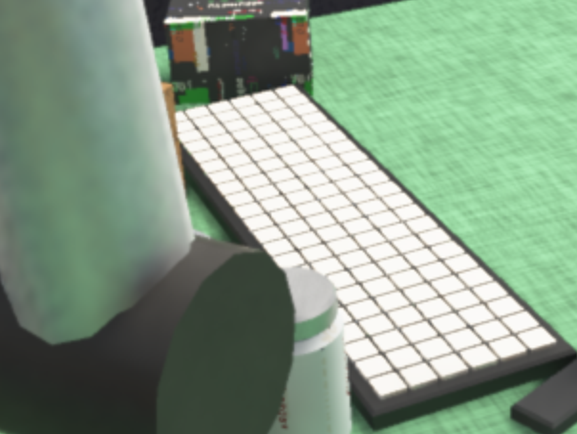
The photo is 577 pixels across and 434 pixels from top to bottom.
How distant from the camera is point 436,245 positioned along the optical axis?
96.0 cm

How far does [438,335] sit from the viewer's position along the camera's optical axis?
2.861 ft

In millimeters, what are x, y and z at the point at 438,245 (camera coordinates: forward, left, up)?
(956, -97, -19)

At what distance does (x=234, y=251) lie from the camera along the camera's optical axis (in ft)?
2.02

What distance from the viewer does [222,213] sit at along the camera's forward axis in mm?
1025

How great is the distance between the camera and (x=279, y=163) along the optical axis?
107.7 centimetres

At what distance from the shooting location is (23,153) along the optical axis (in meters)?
0.55

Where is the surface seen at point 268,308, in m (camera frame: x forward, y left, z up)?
(0.643, 0.009, -0.040)

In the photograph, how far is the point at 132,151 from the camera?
0.56m

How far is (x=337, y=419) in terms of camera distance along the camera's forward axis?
2.598 ft

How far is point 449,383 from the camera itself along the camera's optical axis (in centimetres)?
83.0
